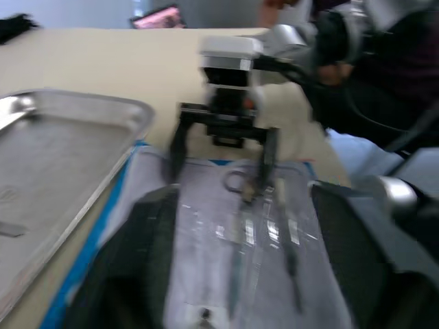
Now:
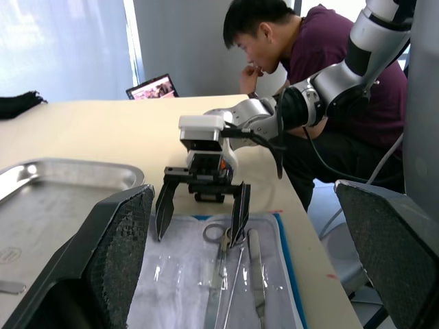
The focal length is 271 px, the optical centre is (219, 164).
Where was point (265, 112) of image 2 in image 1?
[301, 42]
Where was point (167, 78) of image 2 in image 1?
[174, 8]
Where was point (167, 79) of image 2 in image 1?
[174, 10]
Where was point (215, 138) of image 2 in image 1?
[246, 68]
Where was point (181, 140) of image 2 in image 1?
[203, 69]
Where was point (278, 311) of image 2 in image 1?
[313, 272]
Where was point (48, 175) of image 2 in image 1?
[46, 108]
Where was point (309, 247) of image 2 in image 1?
hidden
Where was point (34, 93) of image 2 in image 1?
[22, 16]
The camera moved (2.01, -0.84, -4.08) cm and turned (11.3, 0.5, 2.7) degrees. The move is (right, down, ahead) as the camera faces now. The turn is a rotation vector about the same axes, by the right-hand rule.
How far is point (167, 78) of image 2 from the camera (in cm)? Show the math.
Match in image 1: (174, 8)
Lens distortion: small
With the camera's turn undone = (174, 8) rotated by (-11.3, -0.5, -2.7) degrees = (170, 75)
Disparity in x = 170 - 167 = 3 px, too small to triangulate
Depth by eye ≈ 104.9 cm
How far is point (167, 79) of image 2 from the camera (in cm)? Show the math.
Match in image 1: (174, 10)
Lens distortion: small
With the camera's turn undone = (174, 10) rotated by (-11.3, -0.5, -2.7) degrees = (170, 76)
Disparity in x = 170 - 167 = 3 px, too small to triangulate
Depth by eye ≈ 105.3 cm
